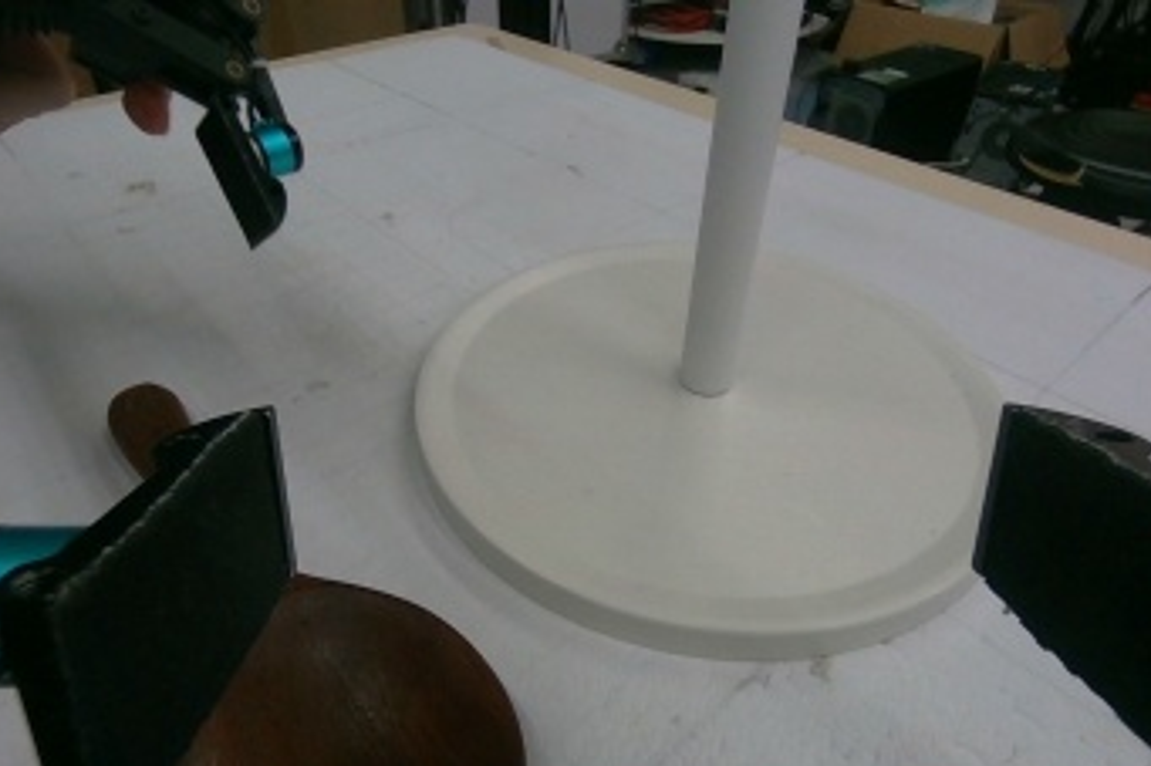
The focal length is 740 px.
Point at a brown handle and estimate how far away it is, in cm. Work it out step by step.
Position in the image: (150, 416)
Edges: (122, 446), (172, 396)
Apparent size = sqrt((172 - 122)^2 + (446 - 396)^2) = 71 px
Actual size ≈ 2.4 cm
Distance from the camera = focal length * actual size / apparent size = 740 * 2.4 / 71 = 25.0 cm
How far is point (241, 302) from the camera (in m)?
0.33
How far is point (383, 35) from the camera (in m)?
2.03
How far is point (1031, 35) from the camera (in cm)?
221.2
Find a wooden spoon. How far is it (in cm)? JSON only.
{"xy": [362, 717], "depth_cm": 16.6}
